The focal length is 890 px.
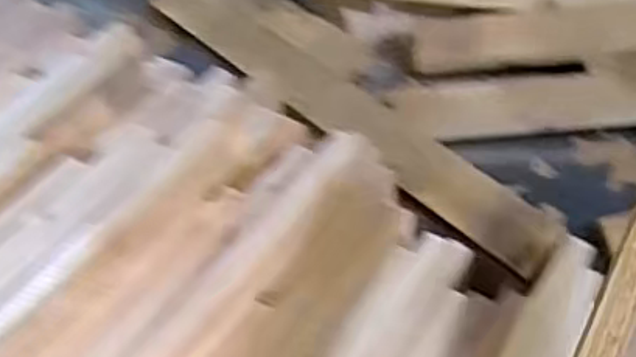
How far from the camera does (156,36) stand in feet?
2.966

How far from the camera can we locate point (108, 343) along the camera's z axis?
571mm

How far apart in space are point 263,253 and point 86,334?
13.9 centimetres

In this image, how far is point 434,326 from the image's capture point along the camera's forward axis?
0.633 m

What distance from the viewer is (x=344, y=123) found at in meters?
0.791

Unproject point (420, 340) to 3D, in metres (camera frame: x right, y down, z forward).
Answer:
(0.073, 0.116, 0.628)

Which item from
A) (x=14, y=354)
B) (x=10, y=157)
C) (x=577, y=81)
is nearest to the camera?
(x=14, y=354)

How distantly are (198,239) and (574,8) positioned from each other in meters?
0.464

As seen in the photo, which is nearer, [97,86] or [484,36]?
[97,86]

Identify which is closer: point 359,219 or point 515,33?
point 359,219

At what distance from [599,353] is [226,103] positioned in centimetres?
40.0

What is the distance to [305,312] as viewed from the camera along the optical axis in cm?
63.6

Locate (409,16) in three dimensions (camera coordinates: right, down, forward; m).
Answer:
(0.091, -0.161, 0.883)

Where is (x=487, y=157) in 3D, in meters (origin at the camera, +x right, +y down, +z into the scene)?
(0.151, -0.019, 0.787)

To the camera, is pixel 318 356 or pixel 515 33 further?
pixel 515 33

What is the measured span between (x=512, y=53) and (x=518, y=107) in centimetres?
5.9

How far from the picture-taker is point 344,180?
0.681m

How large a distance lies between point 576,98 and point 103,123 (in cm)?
42.6

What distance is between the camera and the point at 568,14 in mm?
864

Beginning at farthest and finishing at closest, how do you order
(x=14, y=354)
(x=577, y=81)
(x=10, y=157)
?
1. (x=577, y=81)
2. (x=10, y=157)
3. (x=14, y=354)

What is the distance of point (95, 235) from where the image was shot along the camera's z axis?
574 mm

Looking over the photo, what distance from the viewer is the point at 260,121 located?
76.8cm

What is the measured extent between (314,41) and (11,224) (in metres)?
0.393
